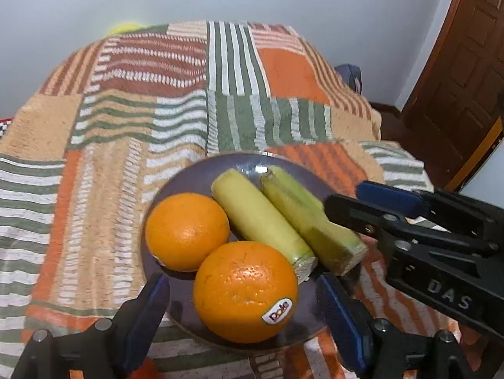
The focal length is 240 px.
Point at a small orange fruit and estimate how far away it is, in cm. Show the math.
Pixel: (187, 224)
Endpoints: (155, 257), (214, 201)
Size in the image = sqrt((214 - 155)^2 + (257 - 201)^2) = 81 px
Physical size ≈ 5.9 cm
Distance = focal length * physical size / size in the image = 240 * 5.9 / 81 = 17.5 cm
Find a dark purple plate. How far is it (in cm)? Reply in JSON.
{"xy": [196, 178], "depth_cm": 23.0}
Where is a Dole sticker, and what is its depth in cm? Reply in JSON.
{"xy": [279, 311], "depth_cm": 12.8}
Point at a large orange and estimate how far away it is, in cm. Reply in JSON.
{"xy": [246, 284], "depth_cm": 13.0}
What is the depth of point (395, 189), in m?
0.14
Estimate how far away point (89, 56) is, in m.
0.29
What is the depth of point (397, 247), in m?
0.08
